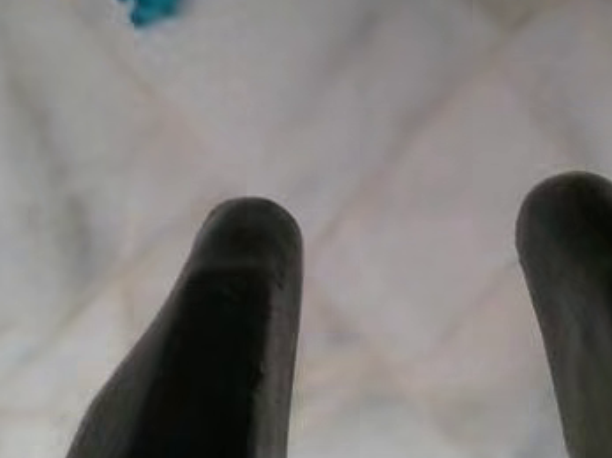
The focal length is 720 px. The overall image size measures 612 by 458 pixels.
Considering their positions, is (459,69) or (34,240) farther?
(34,240)

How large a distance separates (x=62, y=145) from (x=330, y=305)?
12.16 inches

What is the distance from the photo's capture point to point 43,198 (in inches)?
29.24

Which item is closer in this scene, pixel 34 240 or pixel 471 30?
pixel 471 30

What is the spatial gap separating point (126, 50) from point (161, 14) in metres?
0.049

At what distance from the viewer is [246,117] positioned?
691 mm

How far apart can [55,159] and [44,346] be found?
0.596ft

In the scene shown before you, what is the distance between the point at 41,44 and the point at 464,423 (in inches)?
21.58

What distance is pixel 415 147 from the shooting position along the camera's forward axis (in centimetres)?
65.9

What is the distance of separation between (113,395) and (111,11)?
71.9 centimetres

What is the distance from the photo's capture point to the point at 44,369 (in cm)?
73.6

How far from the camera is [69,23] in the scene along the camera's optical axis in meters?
0.739

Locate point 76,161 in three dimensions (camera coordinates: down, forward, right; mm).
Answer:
(-67, 732, -222)

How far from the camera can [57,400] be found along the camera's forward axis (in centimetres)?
73.1

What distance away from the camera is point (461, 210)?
2.130 feet

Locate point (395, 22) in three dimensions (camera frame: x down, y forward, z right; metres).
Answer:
(-0.193, 0.668, 0.084)

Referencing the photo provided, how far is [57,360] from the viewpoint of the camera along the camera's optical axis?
2.404ft

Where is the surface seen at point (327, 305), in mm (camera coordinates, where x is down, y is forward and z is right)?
(69, 672, 20)

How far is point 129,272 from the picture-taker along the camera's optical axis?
71.4cm

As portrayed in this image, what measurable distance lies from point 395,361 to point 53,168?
0.382 meters
